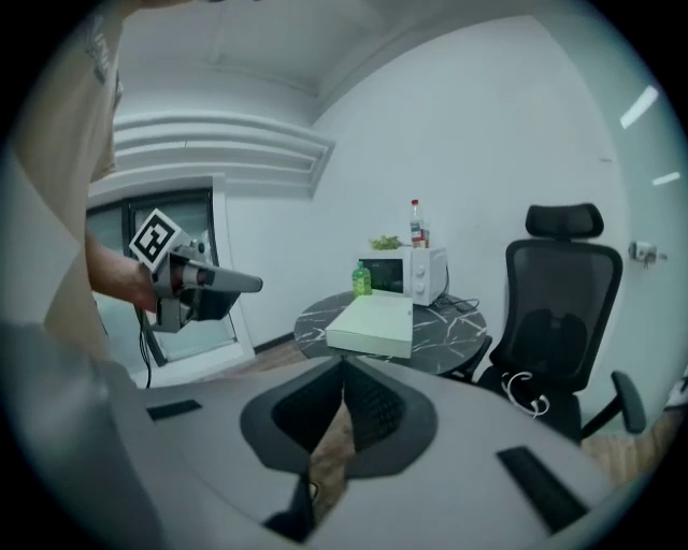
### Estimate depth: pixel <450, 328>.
48.7 cm

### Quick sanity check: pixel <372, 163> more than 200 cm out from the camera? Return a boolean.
false

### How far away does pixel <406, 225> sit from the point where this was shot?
101.9 cm

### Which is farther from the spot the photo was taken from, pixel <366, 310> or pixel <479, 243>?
pixel <479, 243>

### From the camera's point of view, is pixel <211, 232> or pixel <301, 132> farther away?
pixel <211, 232>

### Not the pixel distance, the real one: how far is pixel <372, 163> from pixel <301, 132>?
69.9 cm

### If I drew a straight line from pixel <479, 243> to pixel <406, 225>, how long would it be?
46.5 cm

